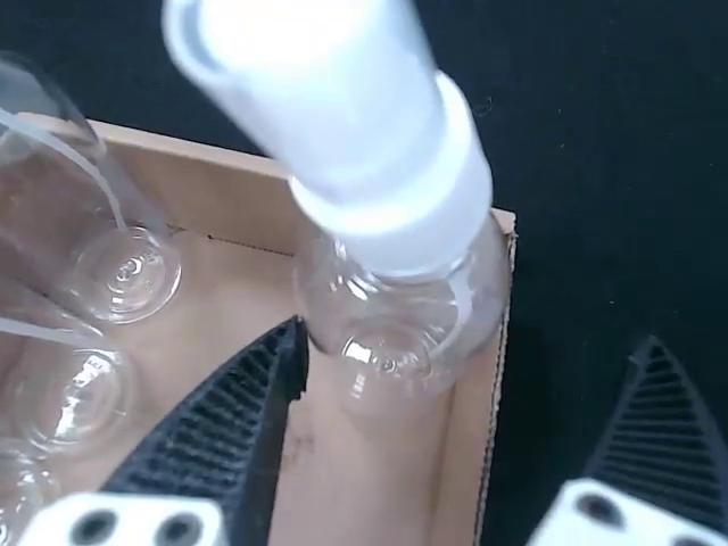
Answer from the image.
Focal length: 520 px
closer: the spot at (243, 395) or the spot at (118, 386): the spot at (243, 395)
farther target (the spot at (138, 415), the spot at (697, 43)): the spot at (697, 43)
the spot at (138, 415) to the spot at (653, 166) straight line: 206 millimetres
